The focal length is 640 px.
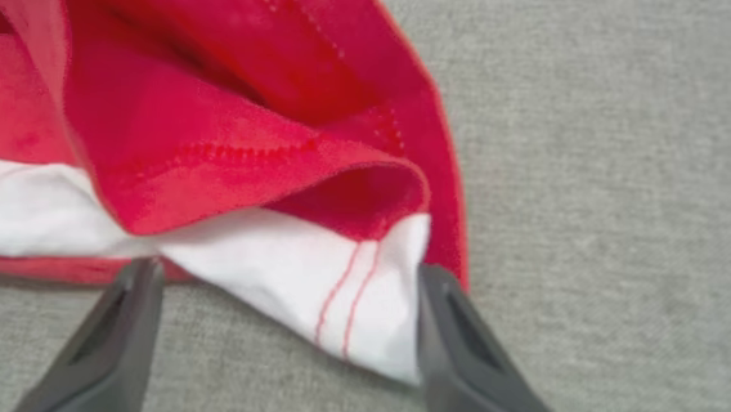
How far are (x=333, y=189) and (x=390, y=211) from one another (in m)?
0.01

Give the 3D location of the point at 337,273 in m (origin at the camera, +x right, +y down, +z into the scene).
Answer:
(-0.005, 0.012, 0.114)

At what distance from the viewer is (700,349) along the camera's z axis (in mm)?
111

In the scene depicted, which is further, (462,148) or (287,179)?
(462,148)

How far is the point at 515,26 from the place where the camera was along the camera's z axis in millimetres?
177

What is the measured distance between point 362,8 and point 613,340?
0.240 ft

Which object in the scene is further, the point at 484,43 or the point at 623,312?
the point at 484,43

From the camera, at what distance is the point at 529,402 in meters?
0.08

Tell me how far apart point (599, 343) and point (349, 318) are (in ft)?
0.14

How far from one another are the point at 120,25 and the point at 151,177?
3.2 cm

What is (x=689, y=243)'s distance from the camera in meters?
0.13

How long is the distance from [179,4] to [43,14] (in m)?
0.03

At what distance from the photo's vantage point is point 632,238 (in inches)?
5.00

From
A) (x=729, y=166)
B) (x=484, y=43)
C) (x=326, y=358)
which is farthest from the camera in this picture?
(x=484, y=43)

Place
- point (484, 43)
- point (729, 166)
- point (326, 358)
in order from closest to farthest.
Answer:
point (326, 358)
point (729, 166)
point (484, 43)

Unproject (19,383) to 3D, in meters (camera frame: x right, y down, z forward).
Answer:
(-0.064, 0.033, 0.109)

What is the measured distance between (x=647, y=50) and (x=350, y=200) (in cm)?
9.4

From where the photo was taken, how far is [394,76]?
0.397 ft

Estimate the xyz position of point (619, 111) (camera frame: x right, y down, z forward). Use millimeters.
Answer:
(57, -21, 151)

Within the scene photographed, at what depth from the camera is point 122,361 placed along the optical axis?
8.1 cm

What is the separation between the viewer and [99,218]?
12.1cm

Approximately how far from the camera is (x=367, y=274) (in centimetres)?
11.2

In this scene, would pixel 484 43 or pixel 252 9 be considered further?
pixel 484 43
